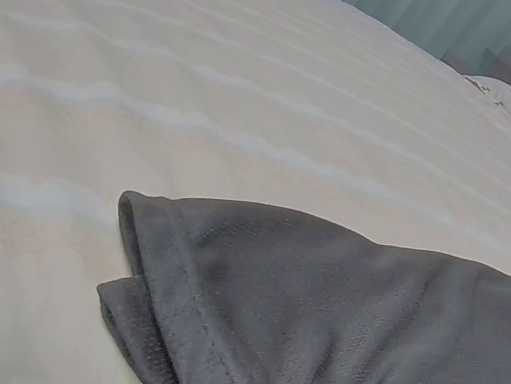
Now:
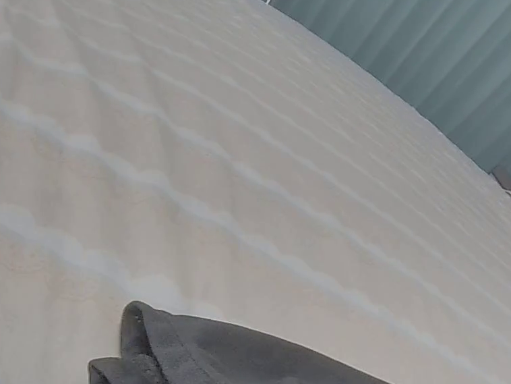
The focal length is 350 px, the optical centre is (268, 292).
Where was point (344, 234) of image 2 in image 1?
[333, 122]
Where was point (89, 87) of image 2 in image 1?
[1, 21]
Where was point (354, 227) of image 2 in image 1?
[340, 115]
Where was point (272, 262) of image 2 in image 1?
[269, 158]
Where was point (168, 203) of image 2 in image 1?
[128, 114]
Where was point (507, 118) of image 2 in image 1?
[448, 3]
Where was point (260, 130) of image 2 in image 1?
[208, 32]
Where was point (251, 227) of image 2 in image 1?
[234, 125]
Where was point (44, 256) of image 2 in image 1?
out of view
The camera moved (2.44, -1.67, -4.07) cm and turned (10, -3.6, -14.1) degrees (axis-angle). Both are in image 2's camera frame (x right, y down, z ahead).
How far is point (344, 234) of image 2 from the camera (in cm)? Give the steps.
In image 1: (333, 122)
Lens distortion: too large to triangulate
Depth ~ 31.0 cm
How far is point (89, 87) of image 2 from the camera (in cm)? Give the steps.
In image 1: (1, 21)
Lens distortion: too large to triangulate
Depth ~ 23.4 cm
